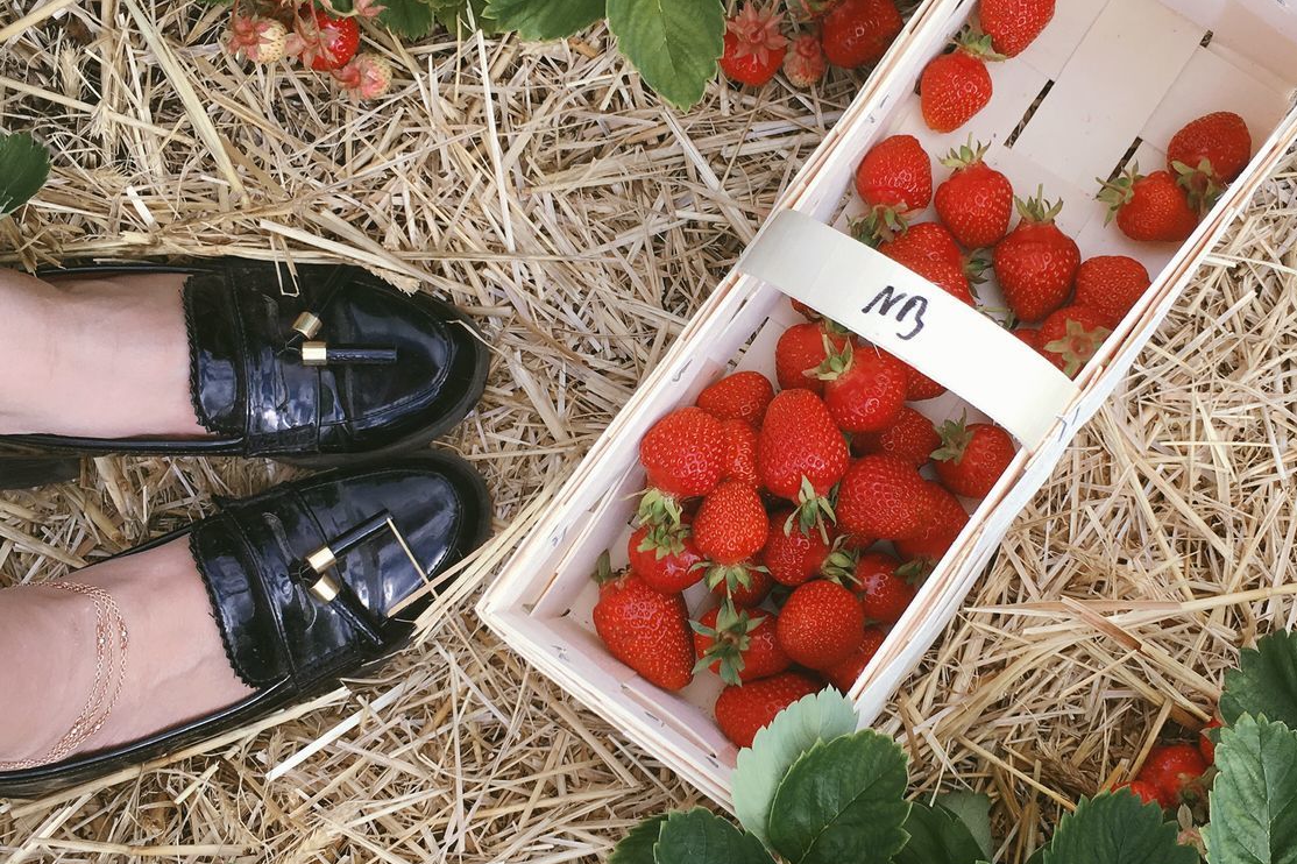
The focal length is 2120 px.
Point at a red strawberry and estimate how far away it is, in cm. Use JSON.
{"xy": [801, 453], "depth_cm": 84.3}
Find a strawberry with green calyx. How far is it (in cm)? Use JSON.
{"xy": [643, 628], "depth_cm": 87.5}
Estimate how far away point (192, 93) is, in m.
0.969
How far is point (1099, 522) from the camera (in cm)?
93.0
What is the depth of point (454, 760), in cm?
95.9
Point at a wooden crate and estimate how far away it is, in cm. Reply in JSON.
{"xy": [1039, 132], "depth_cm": 92.7}
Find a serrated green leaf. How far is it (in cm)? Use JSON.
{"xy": [1283, 829], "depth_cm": 72.1}
